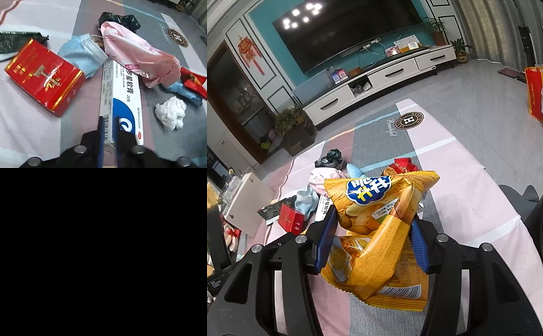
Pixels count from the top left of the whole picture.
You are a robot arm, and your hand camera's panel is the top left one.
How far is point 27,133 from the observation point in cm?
14.5

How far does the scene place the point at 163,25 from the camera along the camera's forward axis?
41.0 centimetres

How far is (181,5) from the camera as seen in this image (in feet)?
6.43

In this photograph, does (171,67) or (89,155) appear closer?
(89,155)

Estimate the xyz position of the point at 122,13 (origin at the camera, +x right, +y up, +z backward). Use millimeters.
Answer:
(49, 189, -363)

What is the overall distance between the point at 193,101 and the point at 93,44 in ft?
0.68

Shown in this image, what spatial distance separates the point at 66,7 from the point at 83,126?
0.868ft

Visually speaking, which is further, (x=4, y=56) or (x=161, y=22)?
(x=161, y=22)

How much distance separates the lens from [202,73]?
0.34 m

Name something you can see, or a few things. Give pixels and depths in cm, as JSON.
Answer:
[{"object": "pink plastic bag", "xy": [136, 56], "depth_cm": 20.2}, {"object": "red box", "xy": [45, 78], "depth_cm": 15.8}, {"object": "crumpled white tissue", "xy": [171, 112], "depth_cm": 19.0}, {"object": "black bag", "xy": [119, 18], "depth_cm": 24.6}, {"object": "blue face mask", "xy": [81, 54], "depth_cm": 18.1}]

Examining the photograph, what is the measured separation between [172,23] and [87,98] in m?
0.43

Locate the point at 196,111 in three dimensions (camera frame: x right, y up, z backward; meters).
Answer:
(0.182, -0.054, -0.248)

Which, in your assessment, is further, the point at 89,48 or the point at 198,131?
the point at 198,131

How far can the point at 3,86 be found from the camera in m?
0.16

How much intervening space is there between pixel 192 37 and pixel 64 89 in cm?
193.6

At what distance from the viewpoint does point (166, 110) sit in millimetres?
194

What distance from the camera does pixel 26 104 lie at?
163mm

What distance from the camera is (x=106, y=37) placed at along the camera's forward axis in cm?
20.5
